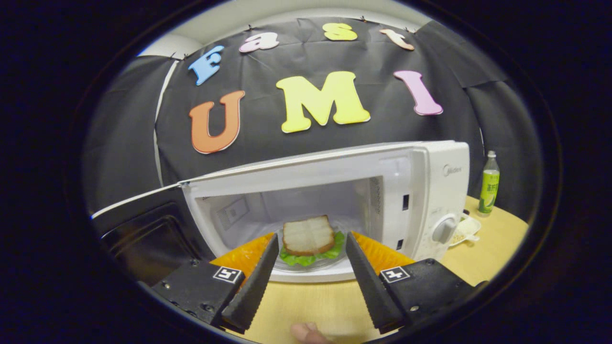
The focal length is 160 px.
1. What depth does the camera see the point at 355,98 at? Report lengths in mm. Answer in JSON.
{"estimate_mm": 503}
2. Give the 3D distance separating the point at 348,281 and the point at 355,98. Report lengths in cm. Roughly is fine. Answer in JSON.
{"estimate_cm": 65}
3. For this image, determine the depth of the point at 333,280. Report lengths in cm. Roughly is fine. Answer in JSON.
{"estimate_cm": 21}
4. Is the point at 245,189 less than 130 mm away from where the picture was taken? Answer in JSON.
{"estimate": false}
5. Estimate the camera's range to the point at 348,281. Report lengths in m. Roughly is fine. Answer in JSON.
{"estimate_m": 0.21}
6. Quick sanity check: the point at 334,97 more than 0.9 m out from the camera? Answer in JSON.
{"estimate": false}
